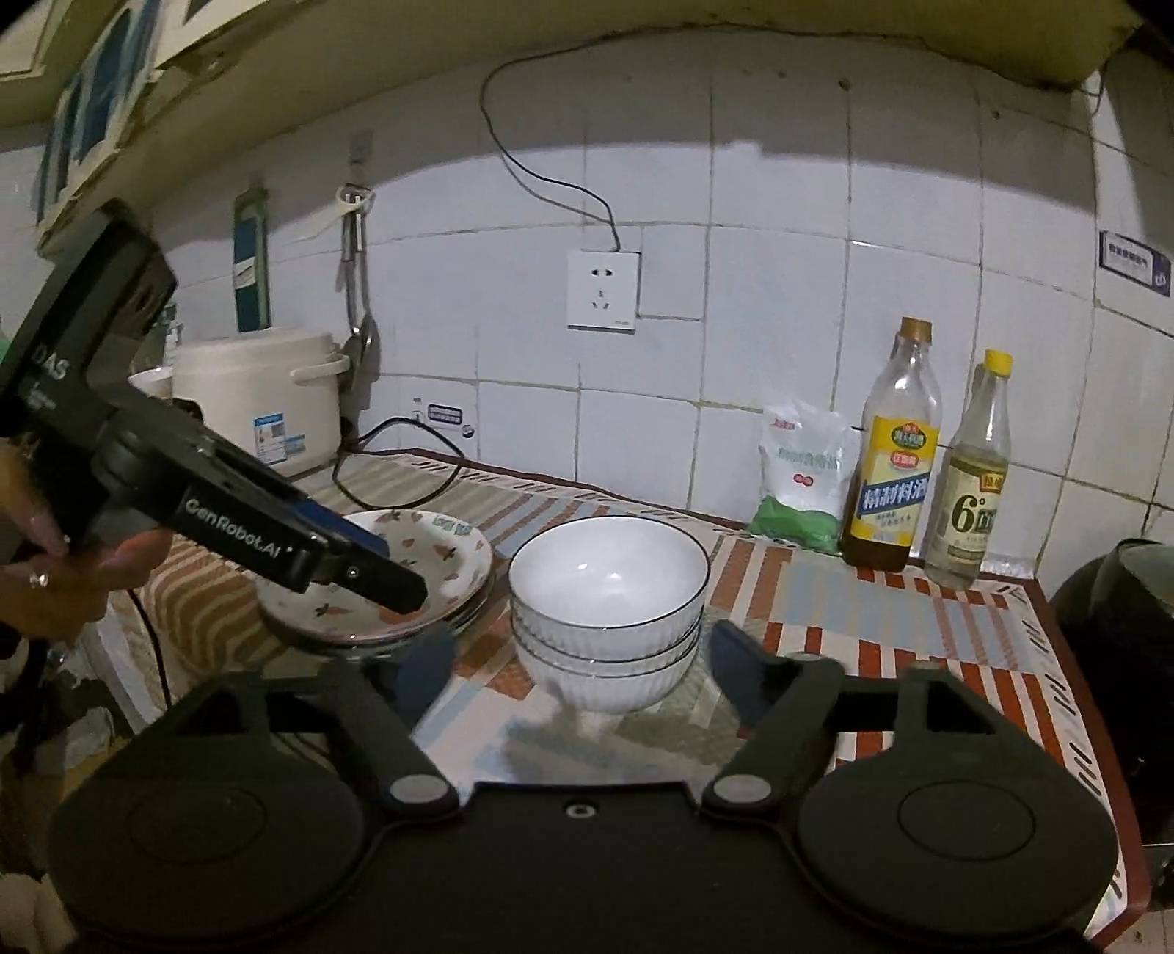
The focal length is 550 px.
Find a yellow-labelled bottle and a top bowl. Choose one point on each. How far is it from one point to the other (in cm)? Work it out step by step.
Yellow-labelled bottle: at (972, 478), depth ≈ 43.8 cm
Top bowl: at (601, 588), depth ≈ 37.2 cm
Offset in the image plane ≈ 38.4 cm
Depth offset = 43.8 - 37.2 = 6.6 cm
Straight-line distance = √(offset in the image plane² + depth offset²) = √(38.4² + 6.6²) = 39.0 cm
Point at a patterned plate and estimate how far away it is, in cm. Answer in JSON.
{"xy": [442, 548], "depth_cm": 48.5}
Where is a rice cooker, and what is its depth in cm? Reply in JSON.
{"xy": [263, 389], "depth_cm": 61.9}
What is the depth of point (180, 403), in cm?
59.6
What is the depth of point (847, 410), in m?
0.54
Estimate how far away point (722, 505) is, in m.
0.64
